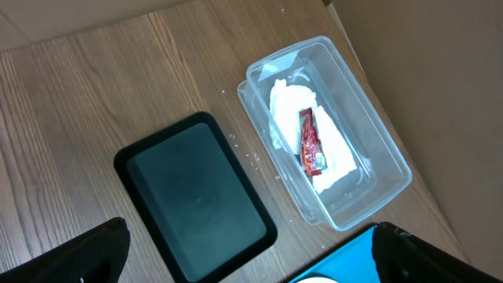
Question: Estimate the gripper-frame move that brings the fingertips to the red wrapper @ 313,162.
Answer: Right 0.118 m / down 0.182 m / forward 0.360 m

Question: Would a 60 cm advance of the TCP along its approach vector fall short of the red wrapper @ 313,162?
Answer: No

